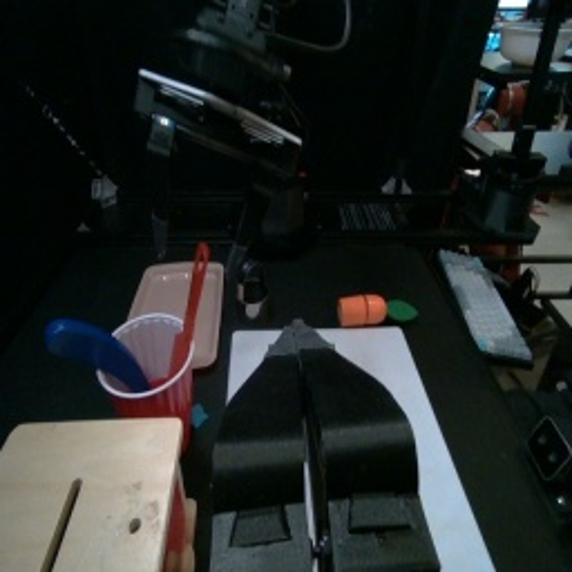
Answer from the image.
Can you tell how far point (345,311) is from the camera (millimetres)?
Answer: 557 mm
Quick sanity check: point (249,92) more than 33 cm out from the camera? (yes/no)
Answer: no
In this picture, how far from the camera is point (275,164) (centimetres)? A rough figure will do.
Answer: 29 cm
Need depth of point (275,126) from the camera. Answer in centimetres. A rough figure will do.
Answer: 28 cm
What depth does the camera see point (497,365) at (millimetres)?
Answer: 602 mm
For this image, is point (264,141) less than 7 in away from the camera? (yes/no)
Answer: no
